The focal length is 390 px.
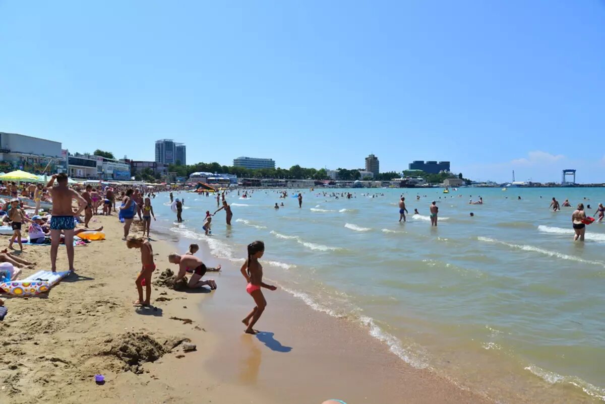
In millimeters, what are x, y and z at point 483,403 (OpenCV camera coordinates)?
(1763, 1965, 3809)

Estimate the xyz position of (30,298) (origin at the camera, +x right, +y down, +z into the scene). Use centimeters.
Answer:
(-378, 135, 543)

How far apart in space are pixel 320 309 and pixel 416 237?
10832 mm

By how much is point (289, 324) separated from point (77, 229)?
10373mm

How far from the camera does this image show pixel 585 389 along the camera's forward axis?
407 cm

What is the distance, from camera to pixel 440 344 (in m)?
5.20

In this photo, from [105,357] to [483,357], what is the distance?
434 cm

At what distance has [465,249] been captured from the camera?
13328 millimetres

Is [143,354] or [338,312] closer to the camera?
[143,354]

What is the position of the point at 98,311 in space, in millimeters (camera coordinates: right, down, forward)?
(-2777, 1493, 5316)

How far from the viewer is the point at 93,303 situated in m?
5.60

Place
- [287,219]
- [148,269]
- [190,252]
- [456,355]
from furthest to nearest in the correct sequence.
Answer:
[287,219]
[190,252]
[148,269]
[456,355]

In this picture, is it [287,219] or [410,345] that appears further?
[287,219]

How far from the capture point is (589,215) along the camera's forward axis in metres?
33.4

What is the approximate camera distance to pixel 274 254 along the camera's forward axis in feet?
40.4

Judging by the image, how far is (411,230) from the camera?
63.3ft

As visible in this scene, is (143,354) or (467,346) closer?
(143,354)

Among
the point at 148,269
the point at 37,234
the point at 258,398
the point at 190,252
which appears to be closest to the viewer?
the point at 258,398

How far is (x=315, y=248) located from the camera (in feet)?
44.2

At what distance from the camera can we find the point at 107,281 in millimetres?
7043

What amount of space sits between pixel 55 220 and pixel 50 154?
69829mm

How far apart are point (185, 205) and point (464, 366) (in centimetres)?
4204

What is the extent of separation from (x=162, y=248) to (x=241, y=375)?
367 inches
